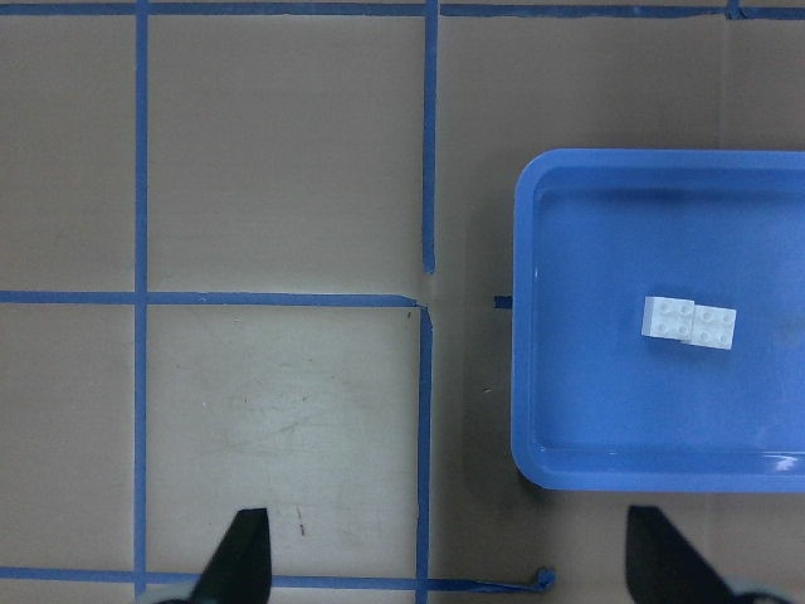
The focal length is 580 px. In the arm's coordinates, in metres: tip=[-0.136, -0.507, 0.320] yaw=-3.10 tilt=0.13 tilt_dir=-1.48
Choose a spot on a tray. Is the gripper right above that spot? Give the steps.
Tray: pixel (619, 409)
Where the gripper would land: (427, 378)
Offset right in the image ~ 0.159 m
Offset up in the image ~ -0.029 m
Image right, in the arm's axes = (cos(yaw), sin(yaw)) = (cos(-3.10), sin(-3.10)) = (-0.999, -0.042)
Image up, in the arm's axes = (-sin(yaw), cos(yaw)) = (0.042, -0.999)
Move = offset right * image right + offset up * image up = 0.159 * (-0.999, -0.042) + (-0.029) * (0.042, -0.999) = (-0.160, 0.022) m
Target = tip + move = (-0.136, -0.507) + (-0.160, 0.022) = (-0.296, -0.485) m
Length of the move = sqrt((-0.160)**2 + 0.022**2) = 0.162 m
Lined up (within 0.02 m)? 0.162 >= 0.02, so no
